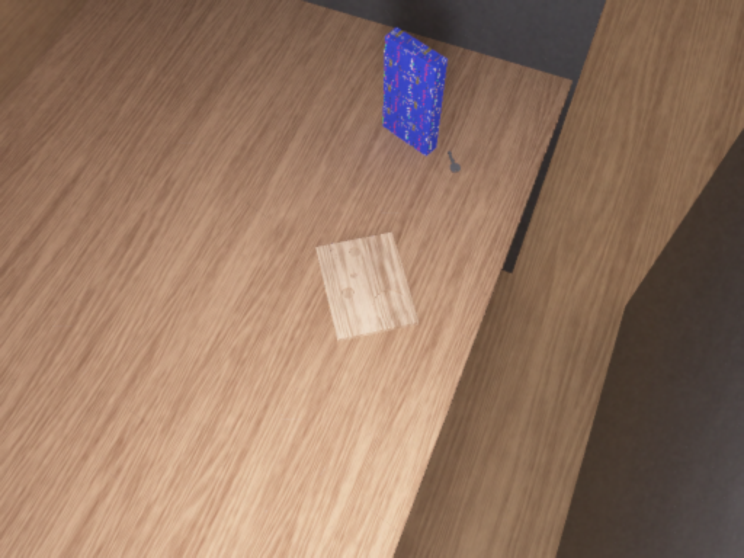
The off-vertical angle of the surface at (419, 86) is 0°.
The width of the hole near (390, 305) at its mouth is 5.4 centimeters.
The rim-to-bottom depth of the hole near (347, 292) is 0.8 centimeters.
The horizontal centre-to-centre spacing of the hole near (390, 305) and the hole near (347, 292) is 7.0 centimeters.
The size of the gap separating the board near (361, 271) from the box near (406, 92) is 17.4 centimeters.
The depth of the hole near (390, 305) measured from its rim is 0.4 centimeters.
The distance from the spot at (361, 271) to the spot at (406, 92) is 30.5 centimeters.
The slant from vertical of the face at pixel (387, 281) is 90°.
